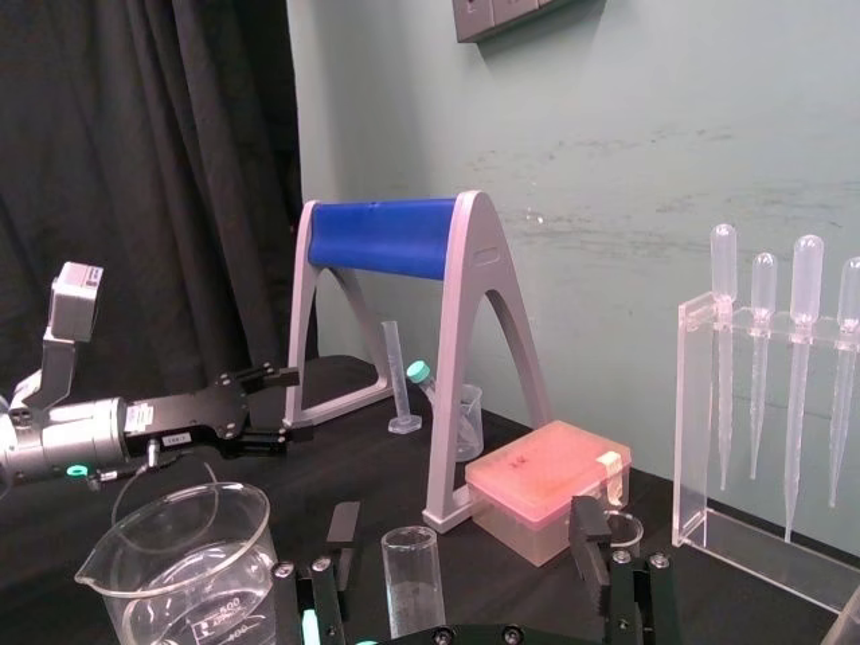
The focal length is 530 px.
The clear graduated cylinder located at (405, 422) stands 13cm high.
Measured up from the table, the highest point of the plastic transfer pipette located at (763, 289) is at 22cm.
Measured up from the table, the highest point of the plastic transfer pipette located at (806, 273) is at 23cm.
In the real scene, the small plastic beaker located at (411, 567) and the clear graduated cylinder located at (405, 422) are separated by 49cm, point to point.
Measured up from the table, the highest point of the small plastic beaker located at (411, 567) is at 19cm.
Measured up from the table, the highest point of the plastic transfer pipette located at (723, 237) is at 24cm.
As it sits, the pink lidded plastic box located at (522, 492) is 5cm tall.
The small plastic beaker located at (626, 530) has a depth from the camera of 37cm.
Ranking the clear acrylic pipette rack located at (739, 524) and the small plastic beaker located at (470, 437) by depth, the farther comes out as the small plastic beaker.
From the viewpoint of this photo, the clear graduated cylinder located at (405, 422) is 64cm away.
